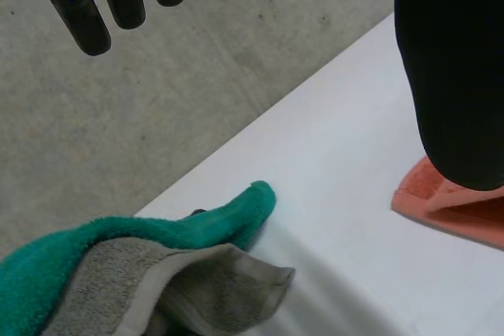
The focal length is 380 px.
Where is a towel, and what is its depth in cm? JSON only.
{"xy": [485, 217], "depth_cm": 23.4}
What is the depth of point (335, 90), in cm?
59.6
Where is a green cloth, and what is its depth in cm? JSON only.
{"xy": [16, 301], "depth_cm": 22.9}
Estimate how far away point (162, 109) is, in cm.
66.5
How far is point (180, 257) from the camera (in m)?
0.252
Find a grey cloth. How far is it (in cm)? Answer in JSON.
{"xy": [136, 290], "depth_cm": 22.7}
